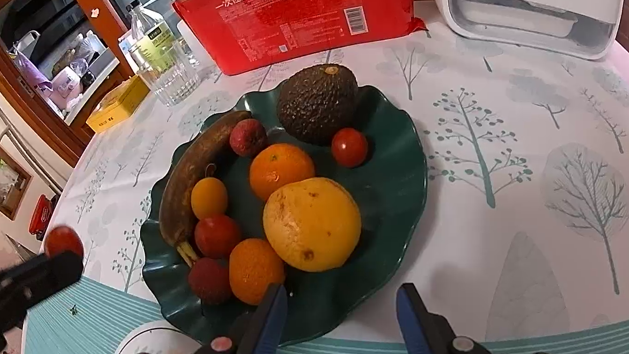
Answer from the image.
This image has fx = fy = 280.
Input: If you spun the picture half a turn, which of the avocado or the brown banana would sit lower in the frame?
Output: The avocado
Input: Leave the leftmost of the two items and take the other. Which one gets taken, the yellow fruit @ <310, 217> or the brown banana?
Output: The yellow fruit
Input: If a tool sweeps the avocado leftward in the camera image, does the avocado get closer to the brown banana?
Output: Yes
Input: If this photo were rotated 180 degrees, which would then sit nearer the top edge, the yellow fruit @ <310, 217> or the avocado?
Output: The yellow fruit
